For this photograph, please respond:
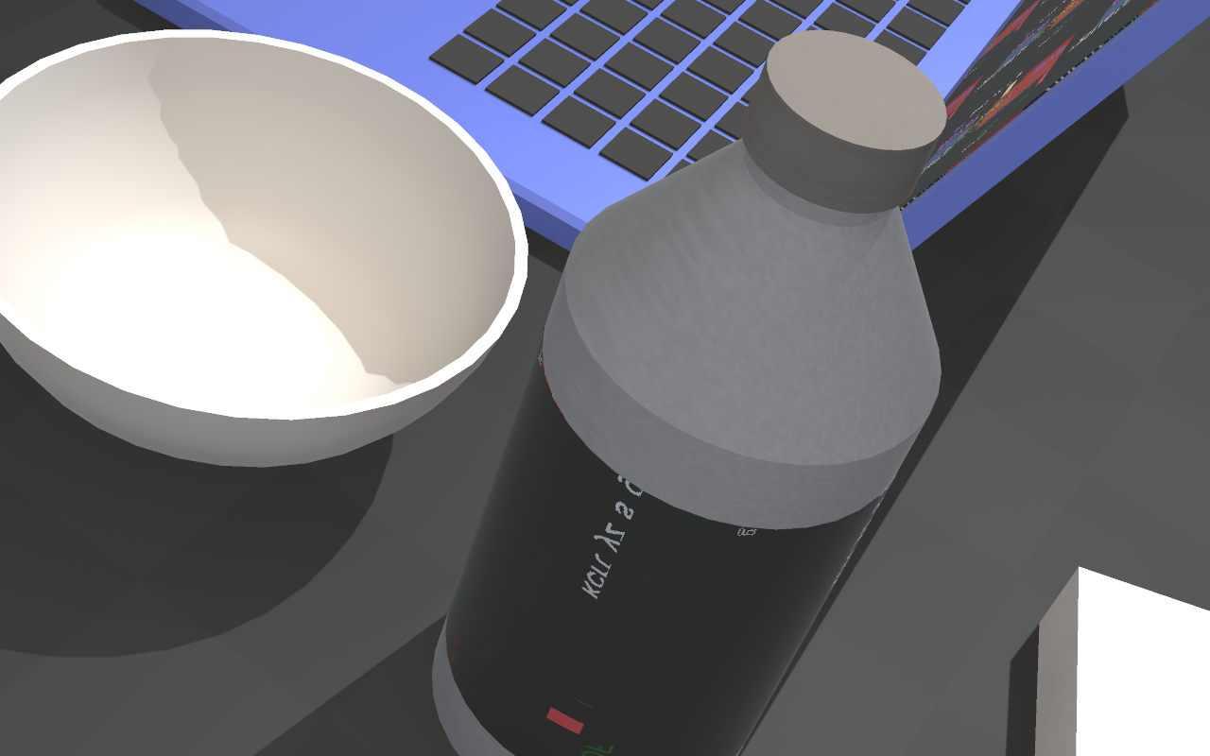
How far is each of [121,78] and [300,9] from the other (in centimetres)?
9.5

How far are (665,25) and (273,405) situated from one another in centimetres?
20.4

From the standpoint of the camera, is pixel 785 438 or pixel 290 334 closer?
pixel 785 438

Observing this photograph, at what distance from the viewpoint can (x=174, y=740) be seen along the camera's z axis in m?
0.375

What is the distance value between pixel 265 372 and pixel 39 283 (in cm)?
5.5

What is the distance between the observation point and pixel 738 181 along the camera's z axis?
0.996ft

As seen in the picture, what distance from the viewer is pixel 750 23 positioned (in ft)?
1.940

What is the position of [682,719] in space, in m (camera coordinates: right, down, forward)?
(0.015, 0.065, 0.358)

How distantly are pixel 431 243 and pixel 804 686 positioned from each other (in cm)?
14.0

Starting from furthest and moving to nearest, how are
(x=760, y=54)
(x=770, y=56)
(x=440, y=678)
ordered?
(x=760, y=54), (x=440, y=678), (x=770, y=56)

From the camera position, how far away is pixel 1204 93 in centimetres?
66.2

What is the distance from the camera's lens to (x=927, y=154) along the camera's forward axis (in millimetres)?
294

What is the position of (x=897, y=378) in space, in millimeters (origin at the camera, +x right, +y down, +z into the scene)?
(49, 0, 314)

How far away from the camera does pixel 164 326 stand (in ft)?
1.465

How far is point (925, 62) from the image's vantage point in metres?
0.604

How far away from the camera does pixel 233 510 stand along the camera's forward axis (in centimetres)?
41.9

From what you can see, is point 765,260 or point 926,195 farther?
point 926,195
